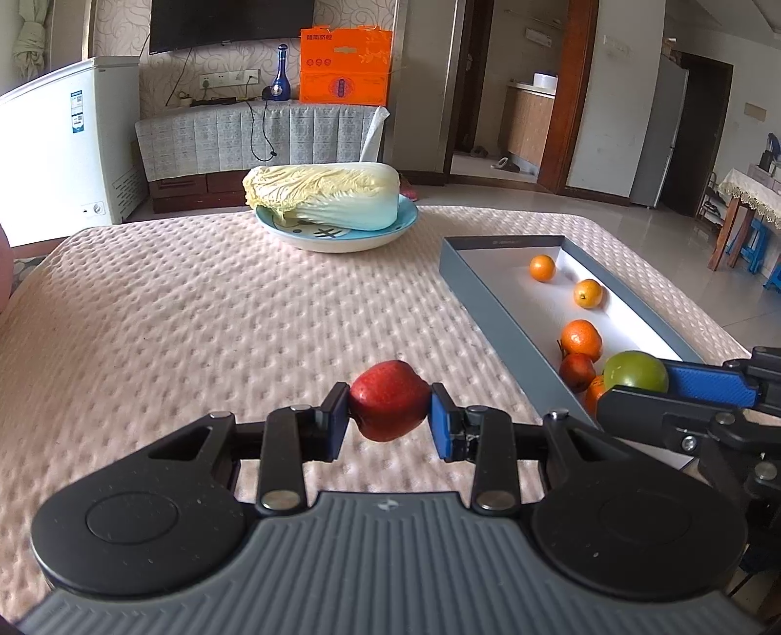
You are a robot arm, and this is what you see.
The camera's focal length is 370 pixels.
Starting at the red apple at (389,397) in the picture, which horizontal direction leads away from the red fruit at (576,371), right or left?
left
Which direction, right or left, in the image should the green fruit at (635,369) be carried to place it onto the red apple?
left
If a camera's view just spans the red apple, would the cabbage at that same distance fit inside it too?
no
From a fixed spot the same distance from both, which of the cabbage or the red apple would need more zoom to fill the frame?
the red apple
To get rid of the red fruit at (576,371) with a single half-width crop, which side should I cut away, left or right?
right
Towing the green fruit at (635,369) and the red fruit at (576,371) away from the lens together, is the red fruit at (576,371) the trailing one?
no
